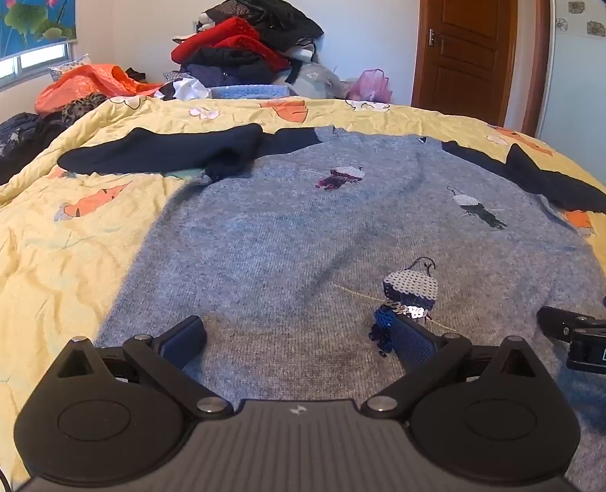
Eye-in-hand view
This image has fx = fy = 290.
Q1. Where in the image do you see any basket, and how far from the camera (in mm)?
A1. I'd need a view that shows the basket, and this one doesn't.

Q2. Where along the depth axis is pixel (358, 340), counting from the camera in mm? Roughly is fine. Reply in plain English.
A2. The distance from the camera to pixel (358, 340) comes out to 135 millimetres.

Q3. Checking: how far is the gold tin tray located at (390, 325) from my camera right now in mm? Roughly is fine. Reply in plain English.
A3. The camera can't see the gold tin tray from here.

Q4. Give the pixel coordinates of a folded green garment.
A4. I can't spot any folded green garment.

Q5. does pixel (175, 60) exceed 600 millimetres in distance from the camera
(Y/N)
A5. Y

